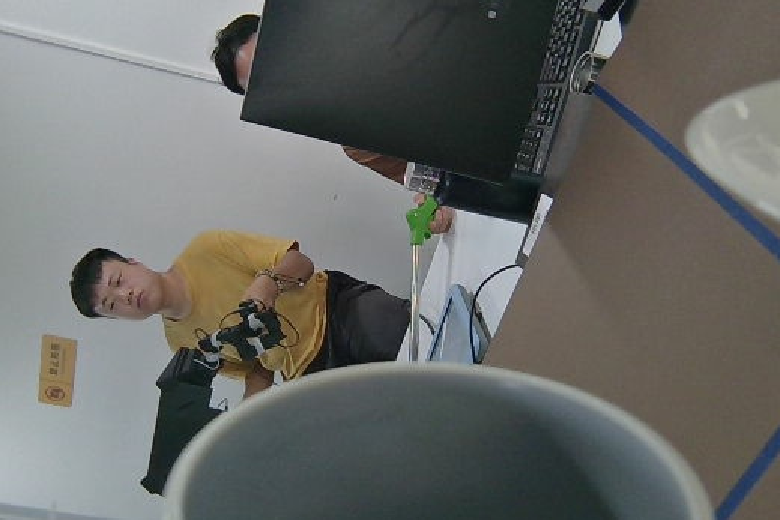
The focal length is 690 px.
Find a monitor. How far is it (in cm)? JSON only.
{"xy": [408, 12], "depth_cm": 74.7}
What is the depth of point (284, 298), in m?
2.151
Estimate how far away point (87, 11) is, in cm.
245.3
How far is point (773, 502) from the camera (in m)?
0.384
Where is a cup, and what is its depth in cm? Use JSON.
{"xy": [408, 493], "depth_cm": 15.7}
